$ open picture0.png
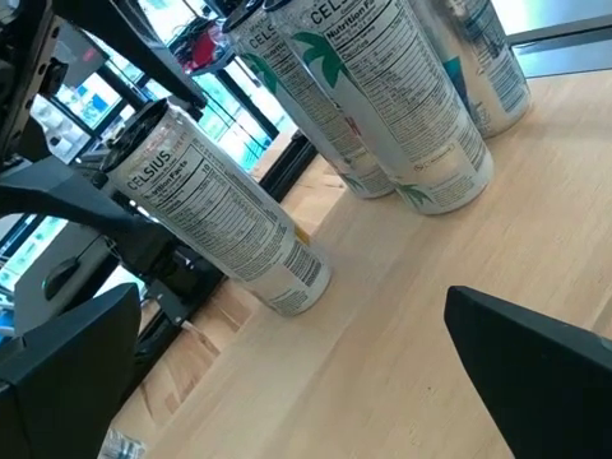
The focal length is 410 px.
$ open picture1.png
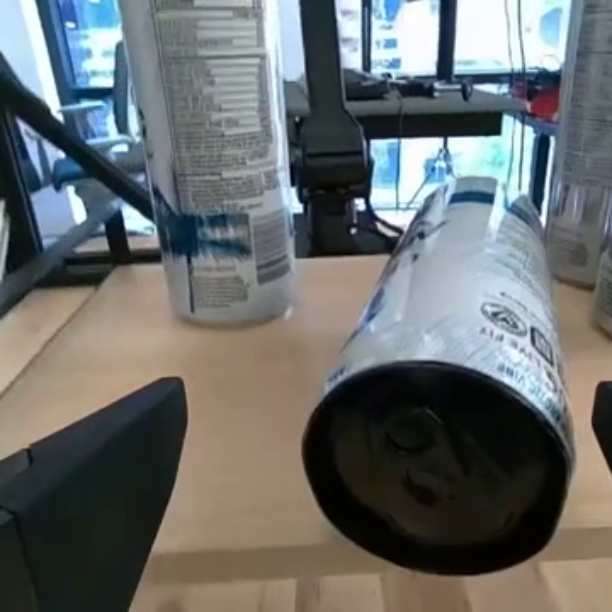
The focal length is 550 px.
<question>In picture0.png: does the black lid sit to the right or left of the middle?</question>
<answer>Left</answer>
